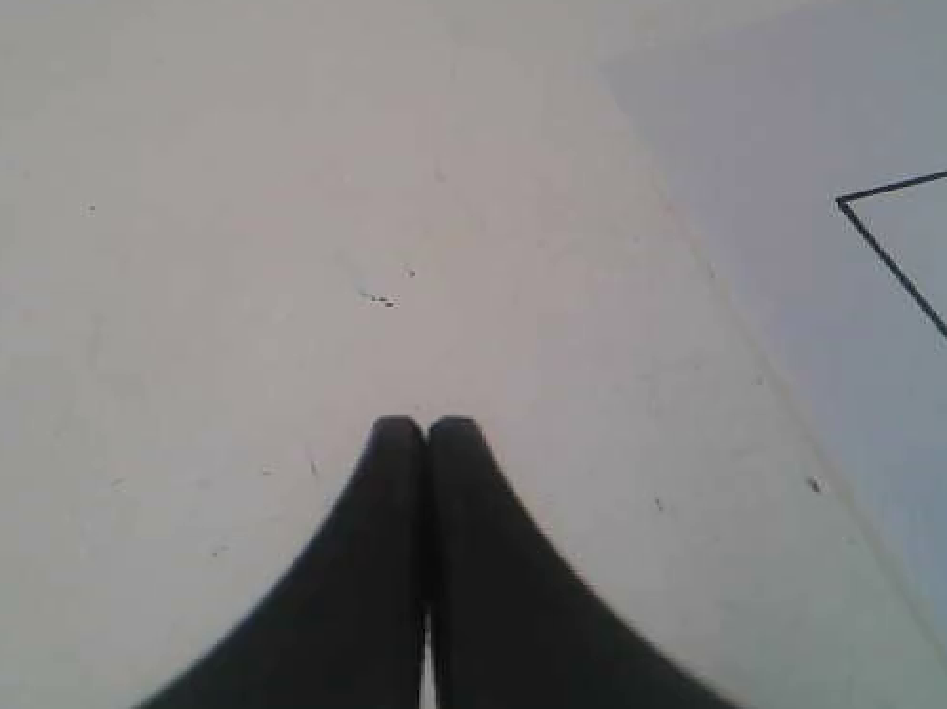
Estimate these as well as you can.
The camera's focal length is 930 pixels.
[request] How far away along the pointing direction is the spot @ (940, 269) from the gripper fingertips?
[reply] 17.3 cm
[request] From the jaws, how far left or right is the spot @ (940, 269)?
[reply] right by 16.3 cm
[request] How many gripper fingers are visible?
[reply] Two fingers
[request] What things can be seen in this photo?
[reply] There is a pale, marked surface, a dark two-fingered gripper, and part of a whitish sheet with black lines on it.
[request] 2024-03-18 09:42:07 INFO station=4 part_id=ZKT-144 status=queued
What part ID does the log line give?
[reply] The log line gives the part ID as ZKT-144.
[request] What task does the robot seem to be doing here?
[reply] Unclear; nothing is being held
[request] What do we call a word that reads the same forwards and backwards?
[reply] A word that reads the same in both directions is called a palindrome.
